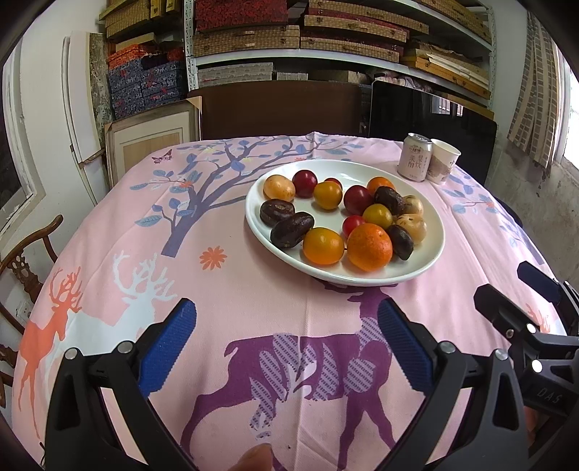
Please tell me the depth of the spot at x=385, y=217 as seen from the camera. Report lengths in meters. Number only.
0.239

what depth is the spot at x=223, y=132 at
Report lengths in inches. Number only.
40.2

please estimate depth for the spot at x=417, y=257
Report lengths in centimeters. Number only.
22.1

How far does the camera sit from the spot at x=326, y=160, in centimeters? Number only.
35.7

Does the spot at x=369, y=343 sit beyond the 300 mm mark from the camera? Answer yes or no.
No.

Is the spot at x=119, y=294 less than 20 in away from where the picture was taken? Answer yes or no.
Yes.

